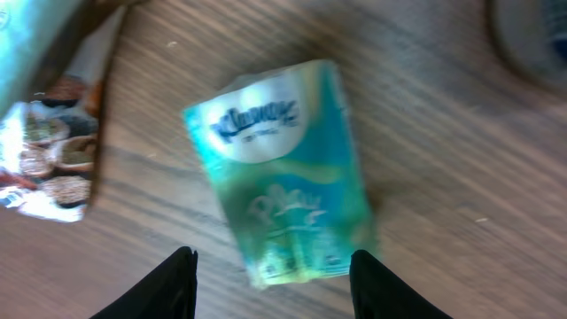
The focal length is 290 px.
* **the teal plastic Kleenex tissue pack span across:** 5.0 cm.
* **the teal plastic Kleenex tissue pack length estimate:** 7.5 cm.
